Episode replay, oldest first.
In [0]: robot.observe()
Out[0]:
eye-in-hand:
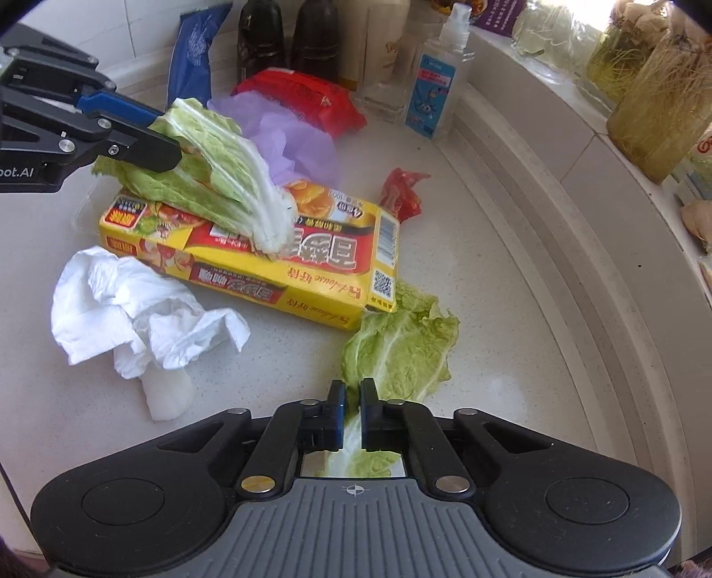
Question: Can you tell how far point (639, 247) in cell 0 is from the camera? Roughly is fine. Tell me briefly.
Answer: About 15 cm from the camera.

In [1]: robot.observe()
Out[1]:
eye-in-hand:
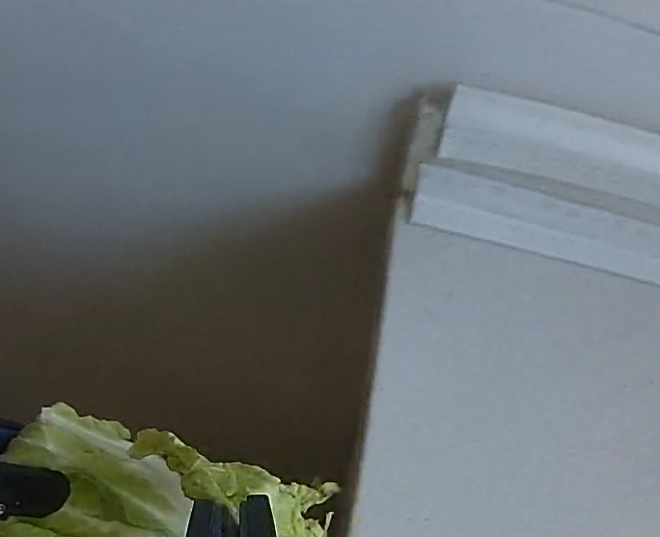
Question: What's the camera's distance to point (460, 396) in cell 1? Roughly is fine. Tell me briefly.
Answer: Maybe 28 cm.

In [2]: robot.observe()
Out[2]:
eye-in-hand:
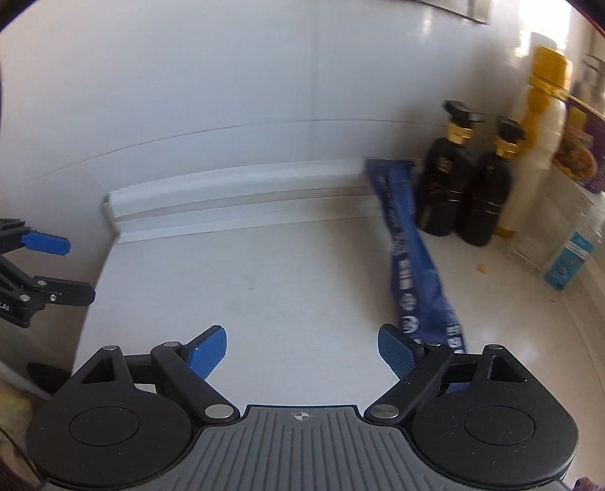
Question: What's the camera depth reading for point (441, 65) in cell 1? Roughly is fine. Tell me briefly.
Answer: Looks like 29 cm.

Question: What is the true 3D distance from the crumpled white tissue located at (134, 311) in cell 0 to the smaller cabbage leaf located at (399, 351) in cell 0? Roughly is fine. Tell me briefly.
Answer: Straight line: 14 cm.

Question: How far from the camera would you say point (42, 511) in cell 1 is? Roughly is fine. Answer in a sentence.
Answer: Point (42, 511) in cell 1 sits about 20 cm away.

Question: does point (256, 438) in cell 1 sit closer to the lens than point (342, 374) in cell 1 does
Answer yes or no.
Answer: No.

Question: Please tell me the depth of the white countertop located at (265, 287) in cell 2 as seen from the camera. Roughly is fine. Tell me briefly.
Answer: Somewhere near 23 cm.

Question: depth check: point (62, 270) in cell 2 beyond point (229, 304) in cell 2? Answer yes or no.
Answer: Yes.

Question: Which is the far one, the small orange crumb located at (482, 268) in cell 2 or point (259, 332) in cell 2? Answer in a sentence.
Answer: The small orange crumb located at (482, 268) in cell 2 sits farther back.

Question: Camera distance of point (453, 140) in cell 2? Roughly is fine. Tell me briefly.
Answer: Roughly 22 cm from the viewpoint.

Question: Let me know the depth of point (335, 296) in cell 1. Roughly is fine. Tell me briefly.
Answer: Estimated at 42 cm.

